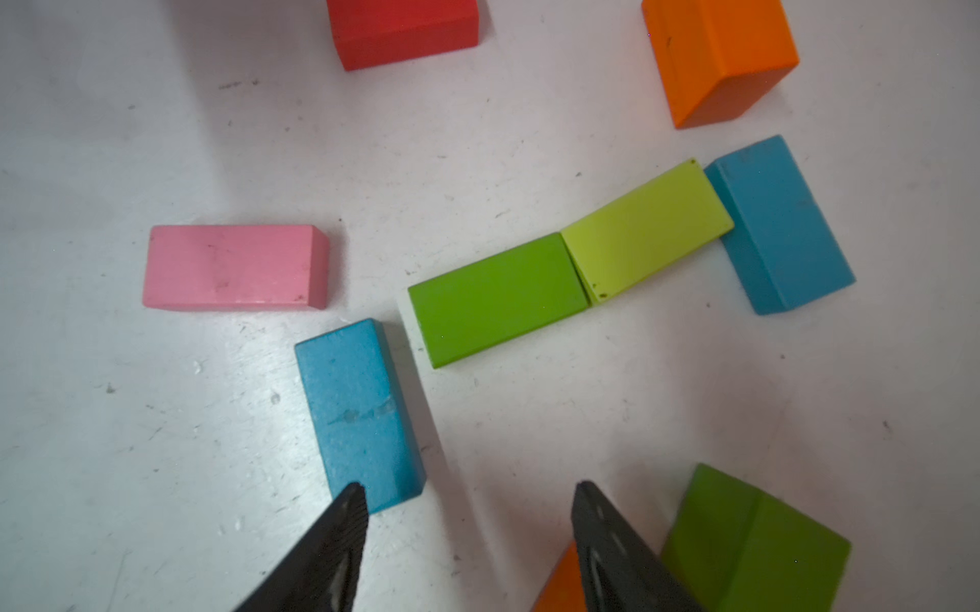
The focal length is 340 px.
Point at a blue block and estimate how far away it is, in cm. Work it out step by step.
Location: (369, 447)
Edge pixels: (315, 432), (404, 406)
Size in the image = √((404 - 315)² + (432 - 406)²) = 93 px
Real size ≈ 3.1 cm
Distance from the camera = focal length · real size / size in the image = 340 · 3.1 / 93 = 11.3 cm
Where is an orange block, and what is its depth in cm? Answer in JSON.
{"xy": [723, 43], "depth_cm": 12.3}
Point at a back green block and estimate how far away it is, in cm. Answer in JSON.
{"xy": [753, 557], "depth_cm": 9.8}
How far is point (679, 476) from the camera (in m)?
0.13
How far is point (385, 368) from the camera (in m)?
0.12
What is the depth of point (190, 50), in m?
0.15
